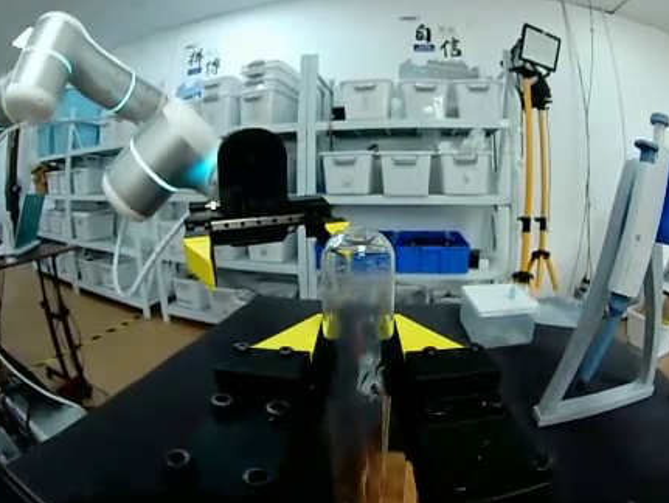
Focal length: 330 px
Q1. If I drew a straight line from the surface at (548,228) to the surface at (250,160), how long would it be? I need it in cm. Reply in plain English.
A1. Roughly 240 cm in a straight line.

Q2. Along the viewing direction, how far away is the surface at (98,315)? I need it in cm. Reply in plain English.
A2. The camera is 218 cm from the surface at (98,315).

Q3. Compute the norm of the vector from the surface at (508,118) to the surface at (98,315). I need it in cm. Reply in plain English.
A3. I get 328 cm.

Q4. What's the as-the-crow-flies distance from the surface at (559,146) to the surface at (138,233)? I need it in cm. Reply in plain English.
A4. Estimated: 321 cm.

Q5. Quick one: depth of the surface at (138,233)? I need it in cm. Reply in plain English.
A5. Somewhere near 217 cm.

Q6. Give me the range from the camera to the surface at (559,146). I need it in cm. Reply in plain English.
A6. Estimated at 191 cm.

